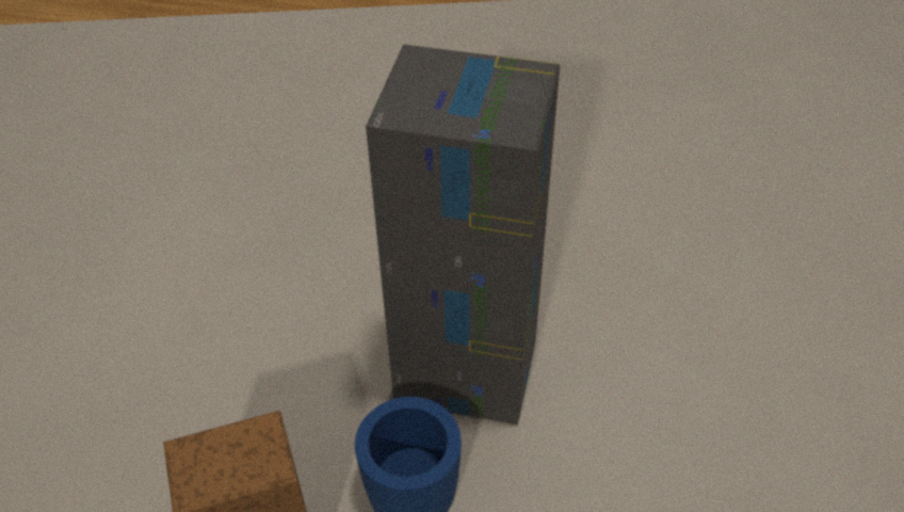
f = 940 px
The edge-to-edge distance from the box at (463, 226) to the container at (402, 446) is 0.5 in.
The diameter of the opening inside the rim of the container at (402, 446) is 0.9 in.
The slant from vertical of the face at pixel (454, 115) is 90°.
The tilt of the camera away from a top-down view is 43°.
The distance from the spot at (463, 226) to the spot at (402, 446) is 3.4 in.
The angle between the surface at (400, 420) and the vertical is 2°.
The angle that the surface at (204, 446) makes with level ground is 0°.
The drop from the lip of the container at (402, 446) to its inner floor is 0.8 in.
